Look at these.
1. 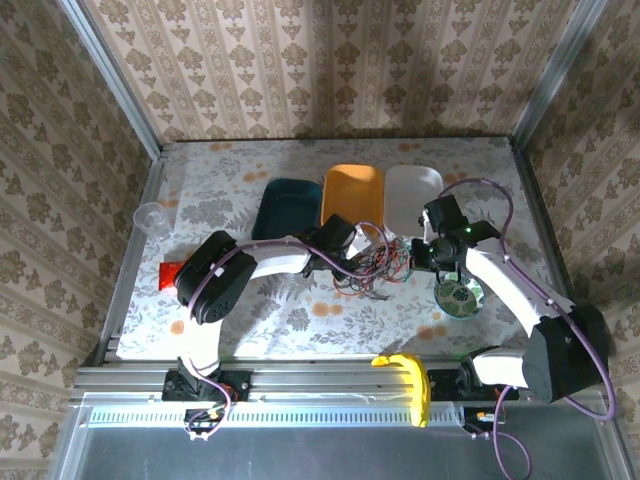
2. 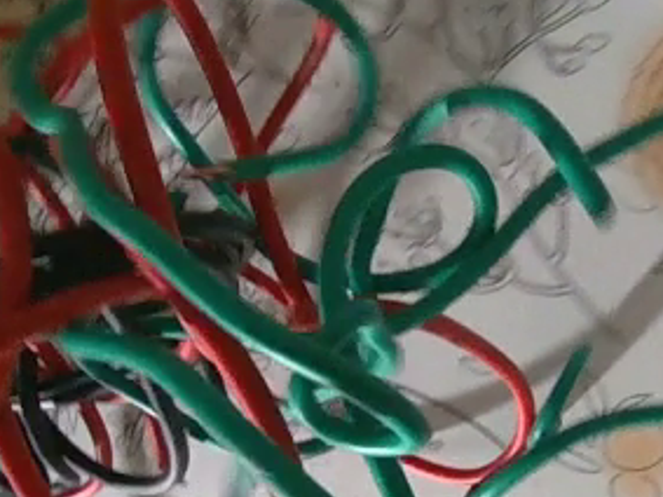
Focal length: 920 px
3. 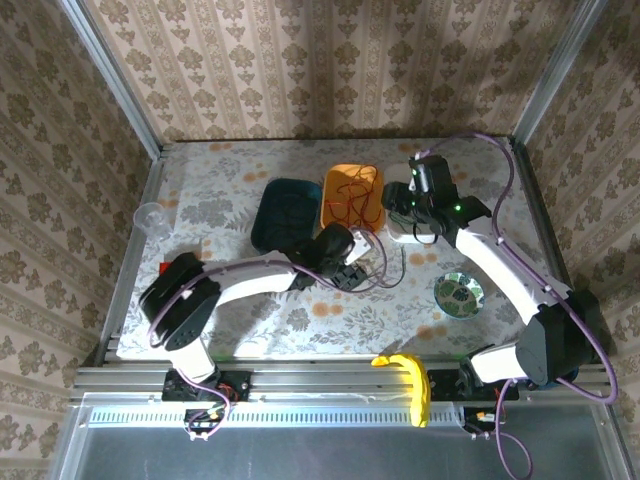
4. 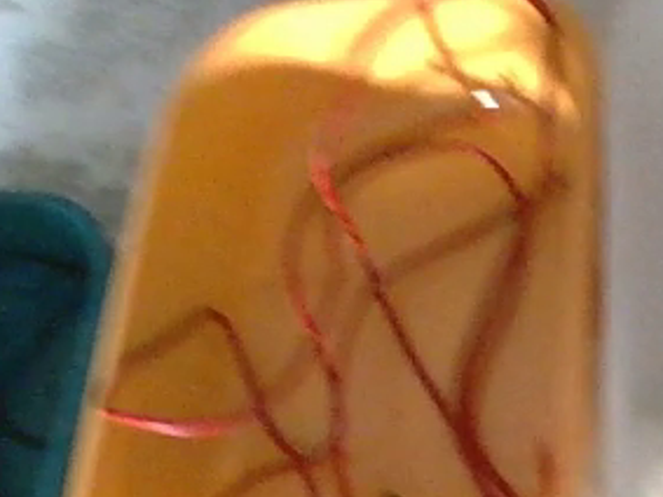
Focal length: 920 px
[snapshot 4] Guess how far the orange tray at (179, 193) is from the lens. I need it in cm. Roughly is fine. 35 cm
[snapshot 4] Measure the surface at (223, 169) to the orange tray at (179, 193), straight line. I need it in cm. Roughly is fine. 3 cm
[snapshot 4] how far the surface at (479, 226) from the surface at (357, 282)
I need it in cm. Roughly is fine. 5 cm
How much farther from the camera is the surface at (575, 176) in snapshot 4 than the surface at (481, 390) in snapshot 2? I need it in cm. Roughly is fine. 9 cm
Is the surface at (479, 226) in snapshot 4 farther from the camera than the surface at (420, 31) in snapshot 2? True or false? True
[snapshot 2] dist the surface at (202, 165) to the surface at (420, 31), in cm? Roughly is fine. 5 cm
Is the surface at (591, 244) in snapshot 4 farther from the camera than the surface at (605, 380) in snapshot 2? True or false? True
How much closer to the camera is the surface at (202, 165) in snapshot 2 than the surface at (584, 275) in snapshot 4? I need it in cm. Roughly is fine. 6 cm
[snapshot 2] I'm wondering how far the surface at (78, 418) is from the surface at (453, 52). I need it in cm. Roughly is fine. 12 cm
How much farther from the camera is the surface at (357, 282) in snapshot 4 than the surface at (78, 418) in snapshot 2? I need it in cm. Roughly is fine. 14 cm
